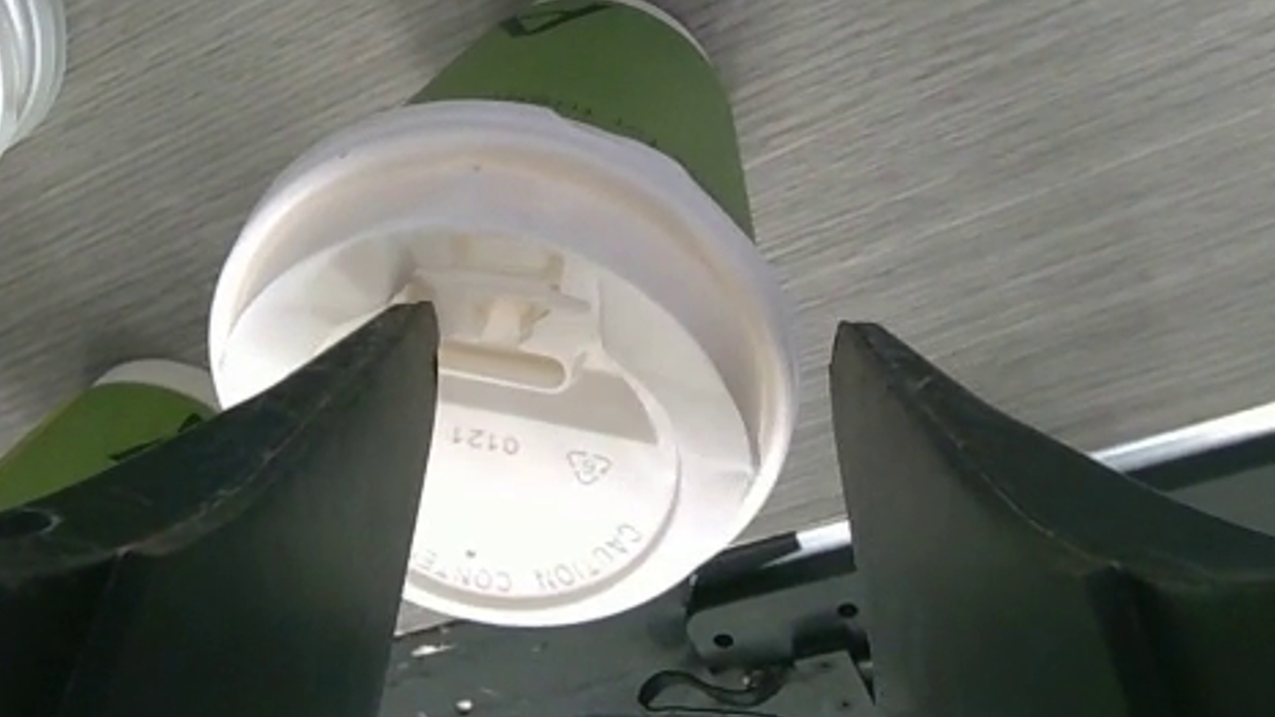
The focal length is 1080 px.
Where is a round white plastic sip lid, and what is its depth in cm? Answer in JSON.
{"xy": [619, 362], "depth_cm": 13.7}
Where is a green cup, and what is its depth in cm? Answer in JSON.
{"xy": [143, 403], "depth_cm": 28.5}
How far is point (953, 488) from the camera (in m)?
0.089
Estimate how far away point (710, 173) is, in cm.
15.5
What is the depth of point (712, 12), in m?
0.244
